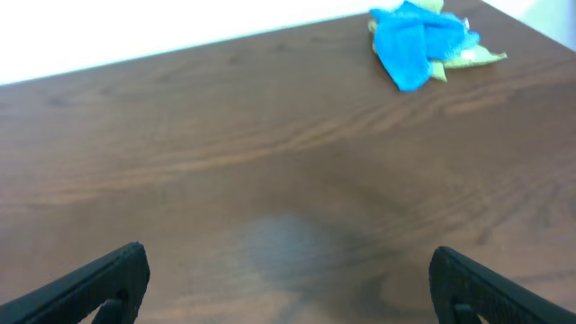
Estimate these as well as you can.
Need depth of the spot at pixel x=48, y=237 from the camera. In cm, please.

Around 33.9 cm.

The spot at pixel x=400, y=305 — depth? In cm, please.

It's 26.0 cm away.

How far is the spot at pixel x=487, y=79 from where the picture was taken? In cm, please.

Maybe 45.1 cm.

